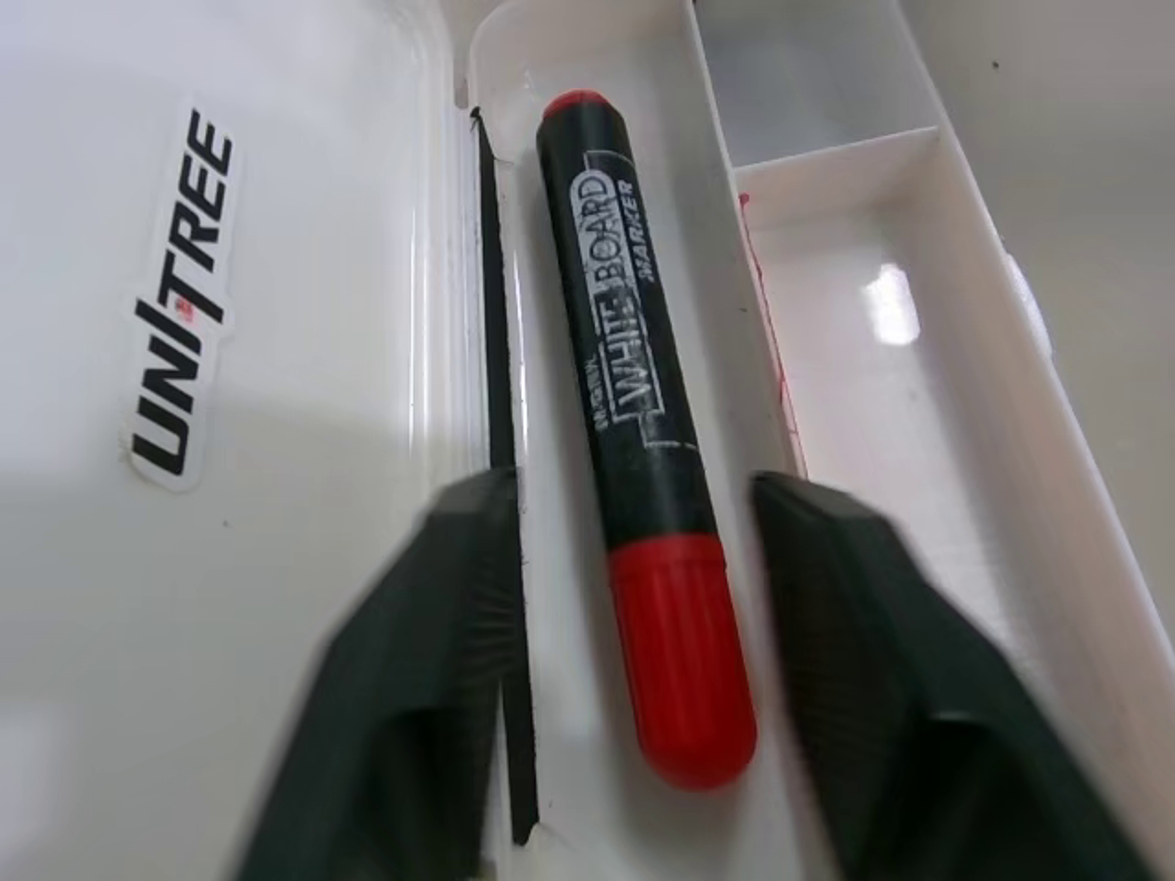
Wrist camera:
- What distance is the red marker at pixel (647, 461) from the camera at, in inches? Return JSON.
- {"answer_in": 3.9}
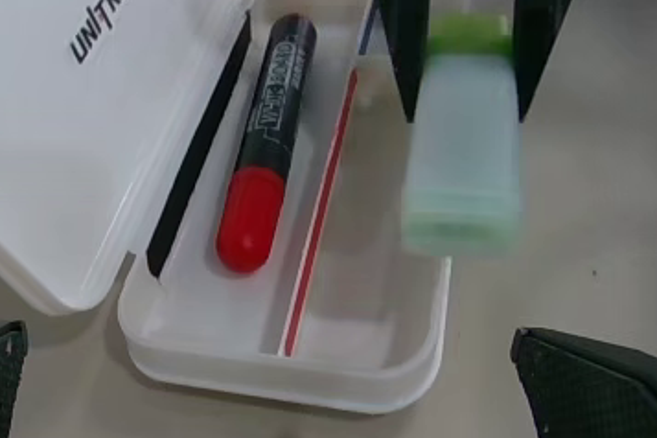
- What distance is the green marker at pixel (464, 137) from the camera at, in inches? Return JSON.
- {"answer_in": 6.5}
